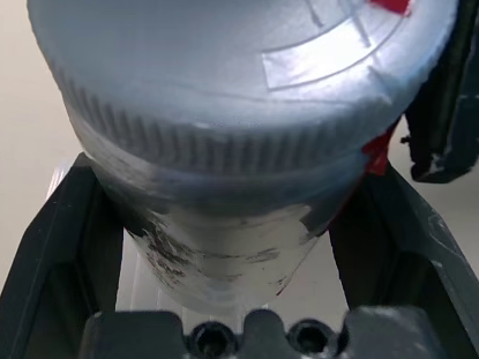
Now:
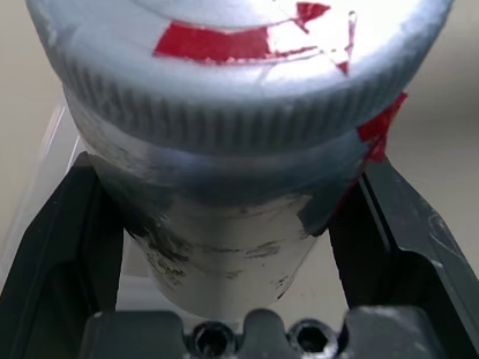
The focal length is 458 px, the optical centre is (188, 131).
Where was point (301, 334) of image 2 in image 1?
on the gripper
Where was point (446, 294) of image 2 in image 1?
on the gripper
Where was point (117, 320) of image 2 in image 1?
on the gripper
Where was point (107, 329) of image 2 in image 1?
on the gripper
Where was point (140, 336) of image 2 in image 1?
on the gripper
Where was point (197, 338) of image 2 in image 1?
on the gripper
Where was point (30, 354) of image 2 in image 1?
on the gripper
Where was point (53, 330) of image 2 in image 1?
on the gripper
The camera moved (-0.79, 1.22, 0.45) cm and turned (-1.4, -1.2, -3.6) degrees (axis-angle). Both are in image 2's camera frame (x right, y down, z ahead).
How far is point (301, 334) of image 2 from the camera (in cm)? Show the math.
Match in image 1: it moves with the camera, so can't triangulate
Depth ≈ 6.1 cm
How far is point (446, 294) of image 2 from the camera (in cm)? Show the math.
Match in image 1: it moves with the camera, so can't triangulate
Depth ≈ 6.9 cm
